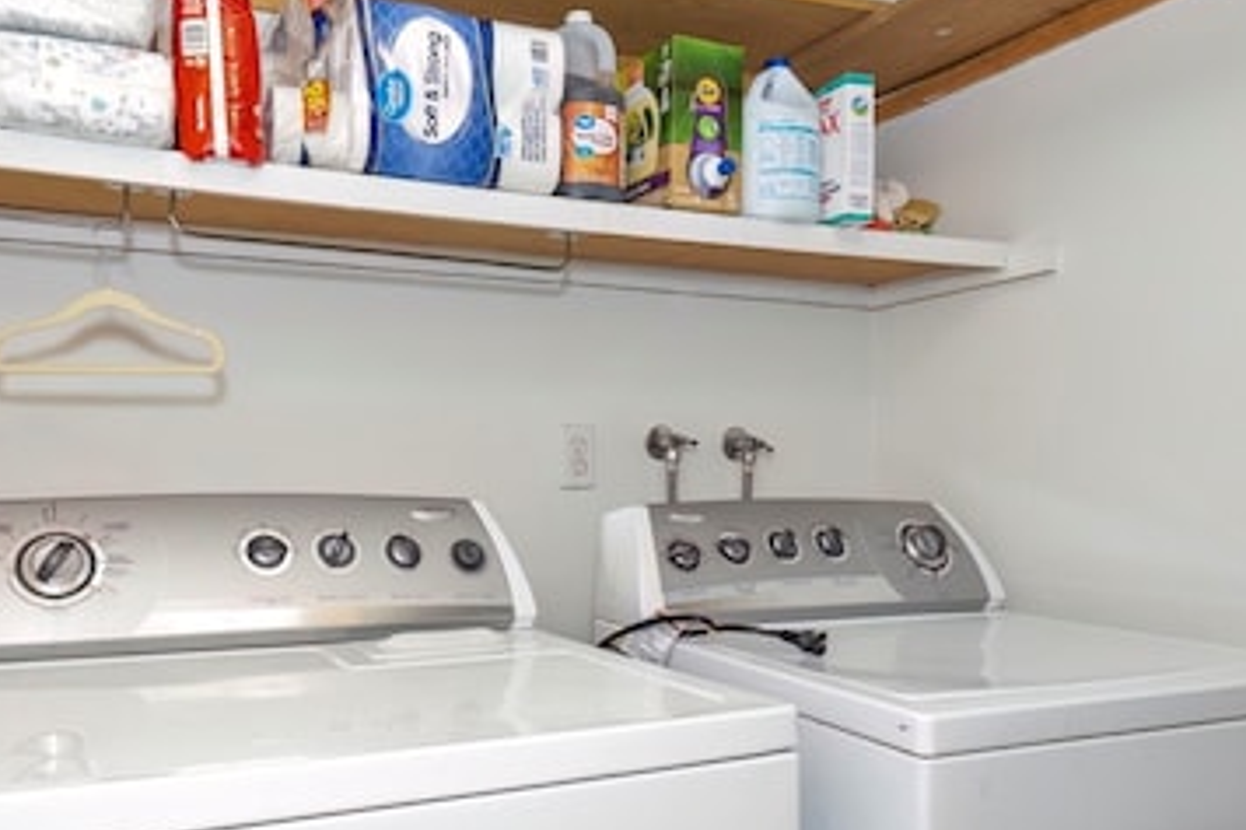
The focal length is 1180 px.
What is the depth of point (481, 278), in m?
2.282
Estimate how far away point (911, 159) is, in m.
2.530
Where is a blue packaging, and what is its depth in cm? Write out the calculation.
Position in the image: (428, 92)
Edge pixels: (407, 1), (449, 180)
Apparent size = sqrt((449 - 407)^2 + (180 - 1)^2) = 184 px
True size ≈ 27.6 cm
Distance from the camera = focal length * true size / apparent size = 1180 * 27.6 / 184 = 177.0 cm
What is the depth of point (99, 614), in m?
1.617
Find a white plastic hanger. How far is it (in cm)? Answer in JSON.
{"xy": [103, 369], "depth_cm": 200.1}
